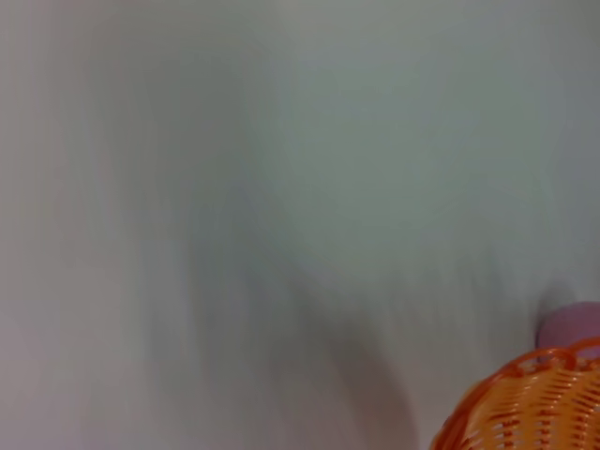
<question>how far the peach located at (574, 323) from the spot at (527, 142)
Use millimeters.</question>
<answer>145 millimeters.</answer>
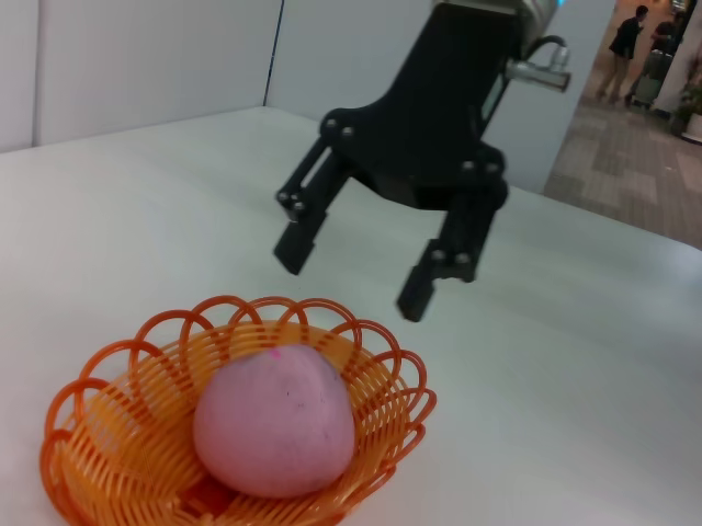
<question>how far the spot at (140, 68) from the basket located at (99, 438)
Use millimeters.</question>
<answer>476 millimeters.</answer>
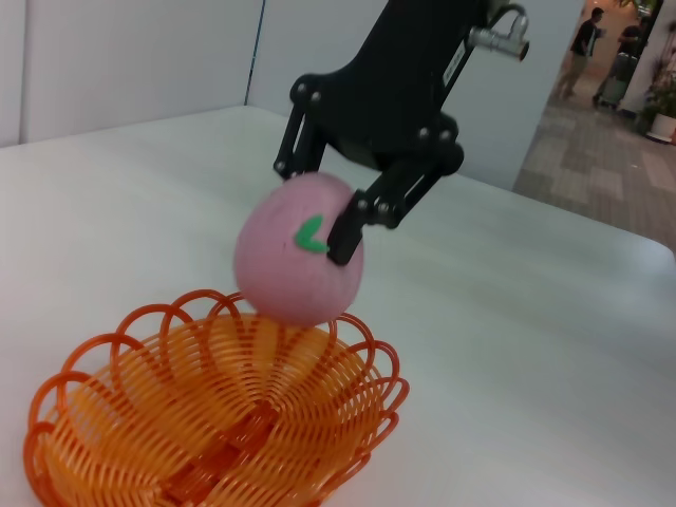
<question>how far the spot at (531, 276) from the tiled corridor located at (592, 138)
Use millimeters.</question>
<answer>4106 millimeters.</answer>
